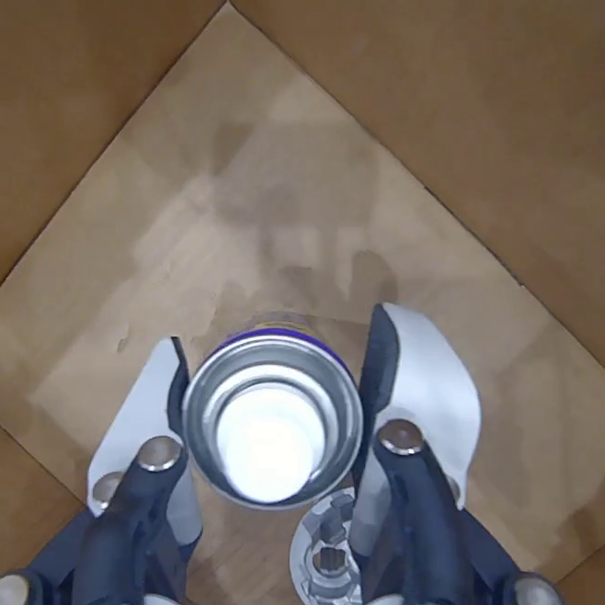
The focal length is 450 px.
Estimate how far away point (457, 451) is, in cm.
9.0
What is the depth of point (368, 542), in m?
0.09
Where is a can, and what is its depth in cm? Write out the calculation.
Pixel: (271, 406)
Endpoints: (220, 345), (326, 493)
Span in pixels = sqrt((326 - 220)^2 + (493 - 345)^2) = 182 px
Physical span: about 3.9 cm
Distance from the camera = focal length * physical span / span in pixels = 450 * 3.9 / 182 = 9.6 cm
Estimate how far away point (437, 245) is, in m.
0.19
